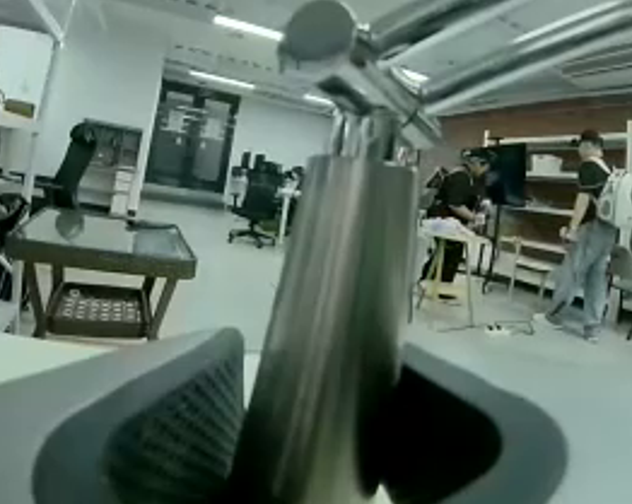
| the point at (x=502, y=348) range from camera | 2.45m |
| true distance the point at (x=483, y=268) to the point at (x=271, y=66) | 3.70m |
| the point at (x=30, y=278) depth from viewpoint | 1.03m |
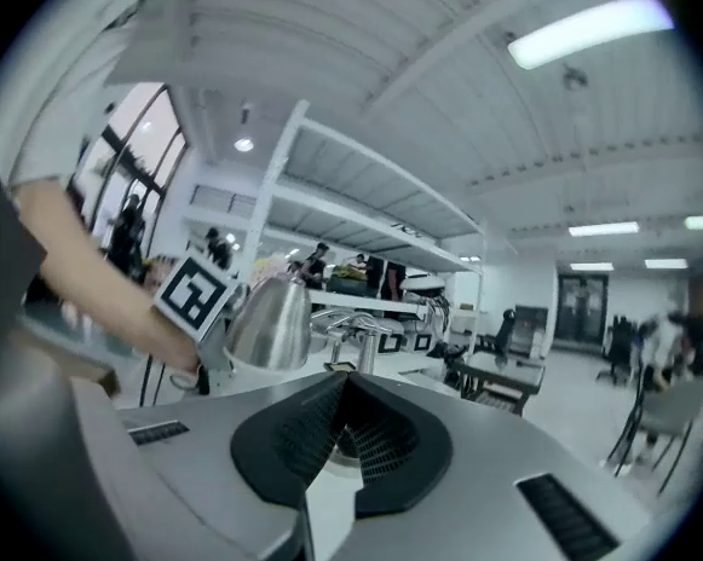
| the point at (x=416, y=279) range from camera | 1.25m |
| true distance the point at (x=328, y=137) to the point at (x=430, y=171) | 1.99m |
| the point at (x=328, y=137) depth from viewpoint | 0.80m |
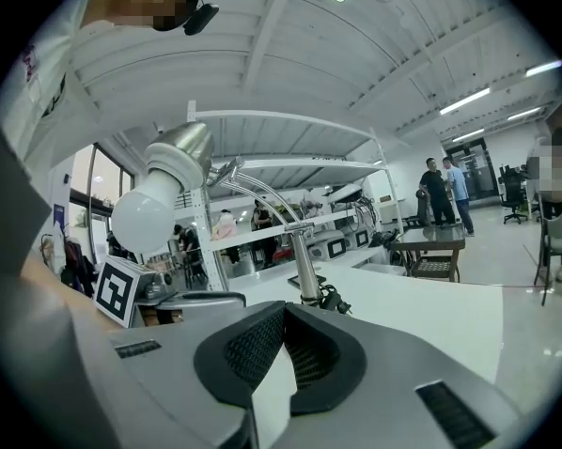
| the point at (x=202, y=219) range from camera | 0.66m |
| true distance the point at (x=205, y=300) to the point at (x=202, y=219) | 0.60m |
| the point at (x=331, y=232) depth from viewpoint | 1.18m |
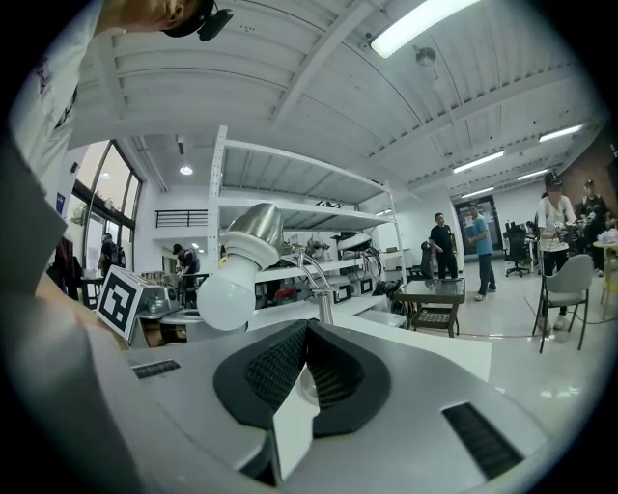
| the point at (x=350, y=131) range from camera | 1.82m |
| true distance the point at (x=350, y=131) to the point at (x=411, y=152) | 1.47m |
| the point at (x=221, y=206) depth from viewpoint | 0.70m |
